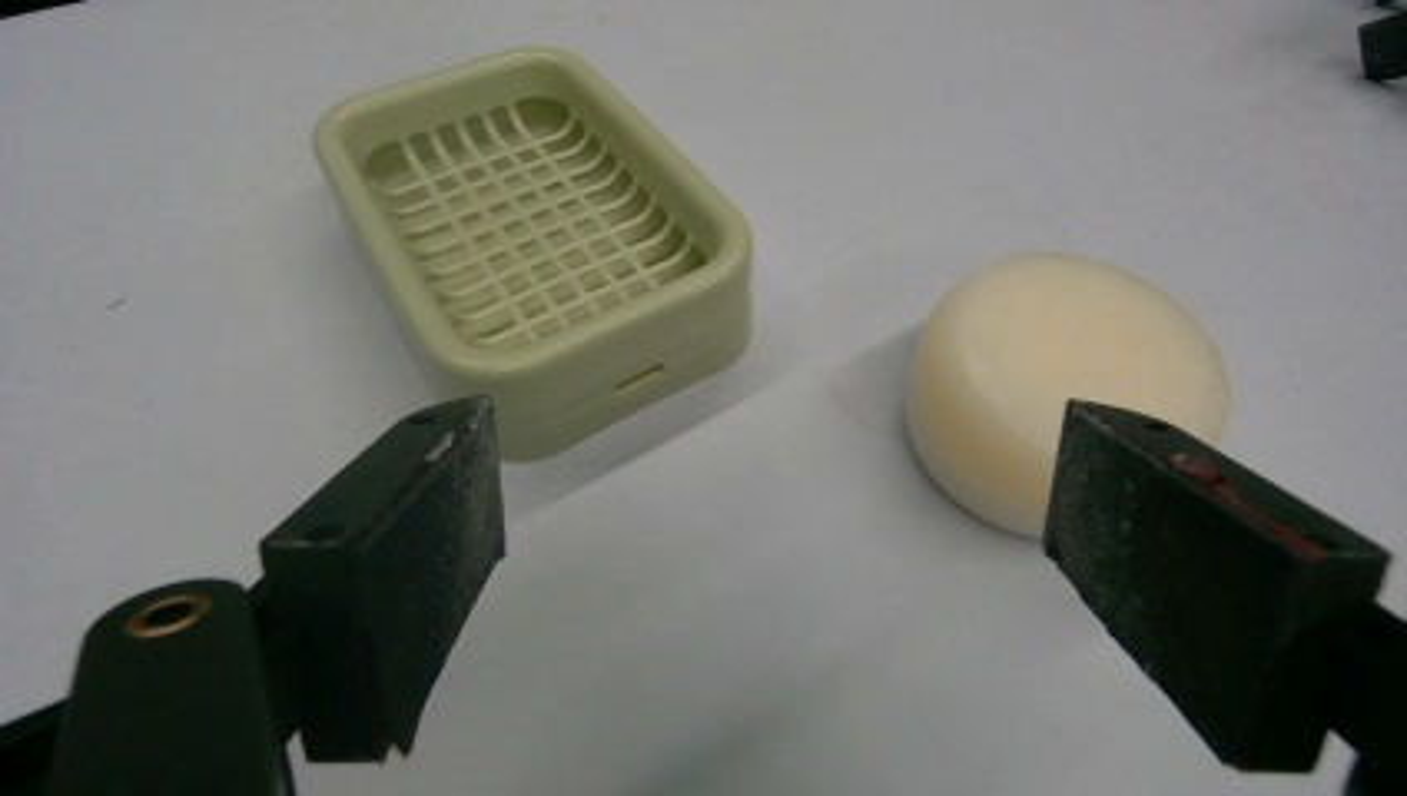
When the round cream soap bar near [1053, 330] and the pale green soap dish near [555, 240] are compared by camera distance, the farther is the pale green soap dish.
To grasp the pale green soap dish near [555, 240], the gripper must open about 0.085 meters.
